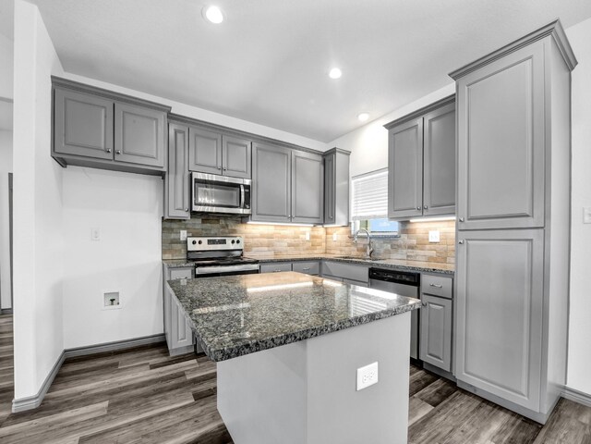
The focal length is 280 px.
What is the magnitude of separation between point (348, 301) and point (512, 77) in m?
1.90

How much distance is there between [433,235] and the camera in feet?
9.36

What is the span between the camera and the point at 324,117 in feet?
11.8

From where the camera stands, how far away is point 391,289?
264 centimetres

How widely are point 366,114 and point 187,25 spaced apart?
2.19m

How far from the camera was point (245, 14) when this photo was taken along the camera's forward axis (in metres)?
1.93

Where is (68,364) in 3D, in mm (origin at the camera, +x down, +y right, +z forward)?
(1296, -2059, 2527)

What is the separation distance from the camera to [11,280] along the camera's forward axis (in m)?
4.04

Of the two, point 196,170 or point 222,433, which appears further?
point 196,170

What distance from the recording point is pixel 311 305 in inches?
43.0

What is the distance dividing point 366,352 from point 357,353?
0.04 m

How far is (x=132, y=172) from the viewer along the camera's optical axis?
293 cm

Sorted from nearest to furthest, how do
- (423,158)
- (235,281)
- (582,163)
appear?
1. (235,281)
2. (582,163)
3. (423,158)

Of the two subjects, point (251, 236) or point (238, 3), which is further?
point (251, 236)

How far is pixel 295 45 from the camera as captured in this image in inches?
88.3

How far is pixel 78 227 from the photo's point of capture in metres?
2.71

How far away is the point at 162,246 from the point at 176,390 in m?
1.52

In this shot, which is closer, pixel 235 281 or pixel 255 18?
pixel 235 281

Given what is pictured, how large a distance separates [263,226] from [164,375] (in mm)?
2024

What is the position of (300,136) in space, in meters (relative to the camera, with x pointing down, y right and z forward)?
(-1.30, 0.08, 4.25)

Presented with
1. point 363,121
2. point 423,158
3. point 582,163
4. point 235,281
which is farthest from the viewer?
point 363,121

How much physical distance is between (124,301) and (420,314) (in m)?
2.92

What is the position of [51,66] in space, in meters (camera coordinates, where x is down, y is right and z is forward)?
(-1.25, -1.97, 2.24)
